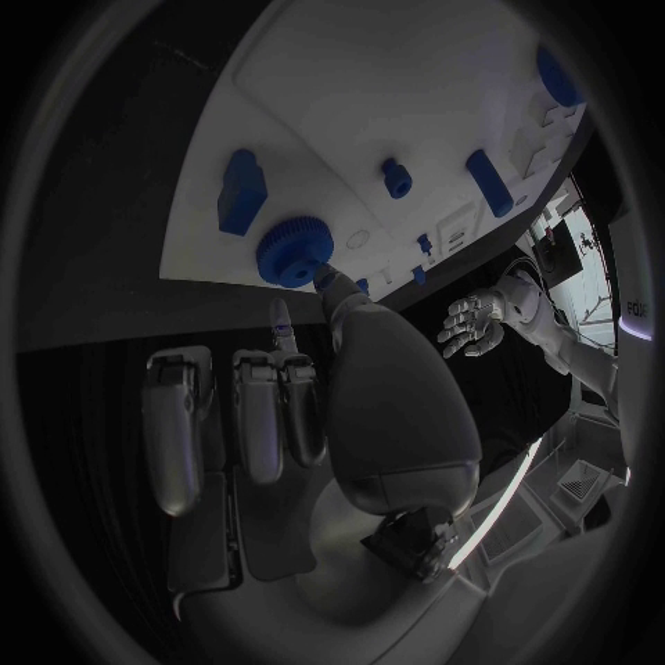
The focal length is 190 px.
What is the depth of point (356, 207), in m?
0.13
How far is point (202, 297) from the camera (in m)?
0.15
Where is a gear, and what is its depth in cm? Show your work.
Position in the image: (293, 250)
Opposite edges: (268, 281), (319, 219)
Size in the image = √((319 − 268)² + (281 − 219)²) = 80 px
Physical size ≈ 5.4 cm
Depth = focal length × physical size / size in the image = 190 × 5.4 / 80 = 12.8 cm
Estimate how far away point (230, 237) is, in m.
0.10
